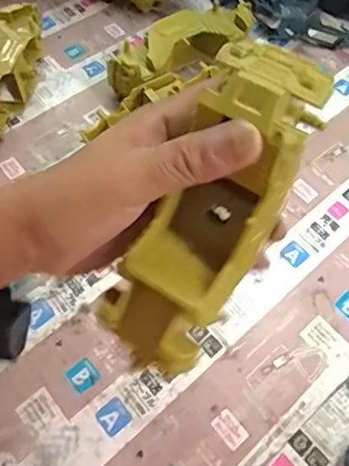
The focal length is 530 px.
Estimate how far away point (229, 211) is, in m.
0.234
